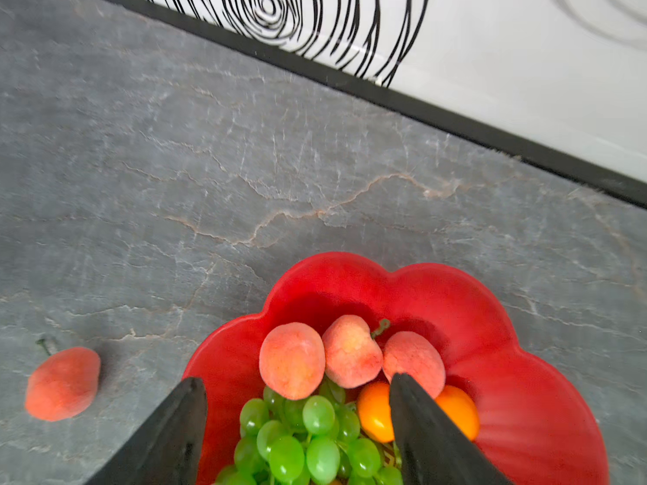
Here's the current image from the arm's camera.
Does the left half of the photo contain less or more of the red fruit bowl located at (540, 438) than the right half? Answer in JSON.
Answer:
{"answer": "less"}
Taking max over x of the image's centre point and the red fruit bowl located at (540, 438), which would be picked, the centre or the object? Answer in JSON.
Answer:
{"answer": "the object"}
